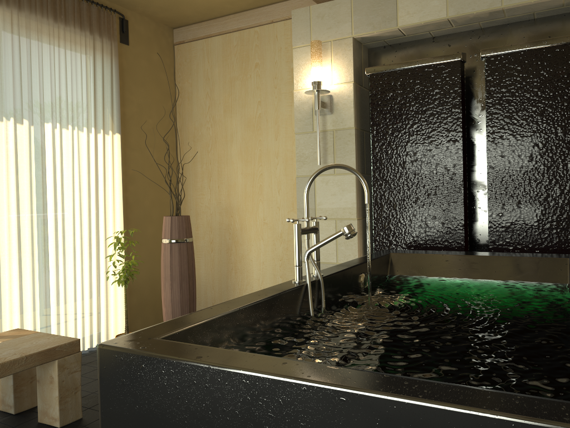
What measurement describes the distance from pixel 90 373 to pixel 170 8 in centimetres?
285

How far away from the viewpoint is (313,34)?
11.4 feet

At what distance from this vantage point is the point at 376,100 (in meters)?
3.28

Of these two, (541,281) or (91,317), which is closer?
(541,281)

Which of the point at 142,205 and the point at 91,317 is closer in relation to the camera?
the point at 91,317

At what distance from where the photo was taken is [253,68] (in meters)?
4.11

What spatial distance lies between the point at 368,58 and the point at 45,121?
90.7 inches

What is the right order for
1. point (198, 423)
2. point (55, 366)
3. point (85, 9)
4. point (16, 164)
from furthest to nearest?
1. point (85, 9)
2. point (16, 164)
3. point (55, 366)
4. point (198, 423)

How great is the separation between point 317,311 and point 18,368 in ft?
4.53

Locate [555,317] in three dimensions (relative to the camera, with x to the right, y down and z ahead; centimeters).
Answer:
(94, 39, 172)

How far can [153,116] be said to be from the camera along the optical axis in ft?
14.0

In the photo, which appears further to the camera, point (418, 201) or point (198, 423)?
point (418, 201)

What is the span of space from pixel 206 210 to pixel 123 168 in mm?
808

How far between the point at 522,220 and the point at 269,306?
1915mm

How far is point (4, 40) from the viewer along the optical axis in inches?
122

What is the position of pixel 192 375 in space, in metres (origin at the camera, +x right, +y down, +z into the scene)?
(-0.19, 0.34, 1.00)

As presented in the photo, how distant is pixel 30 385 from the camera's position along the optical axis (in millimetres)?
2616

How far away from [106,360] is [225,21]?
3.66 m

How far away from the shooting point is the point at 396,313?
1.85 meters

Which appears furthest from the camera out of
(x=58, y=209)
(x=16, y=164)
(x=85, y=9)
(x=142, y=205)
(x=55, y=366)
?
(x=142, y=205)

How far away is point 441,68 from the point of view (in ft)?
10.1

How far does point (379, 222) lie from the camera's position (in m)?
3.29

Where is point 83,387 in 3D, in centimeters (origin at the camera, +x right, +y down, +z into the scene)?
(-118, 106, 290)
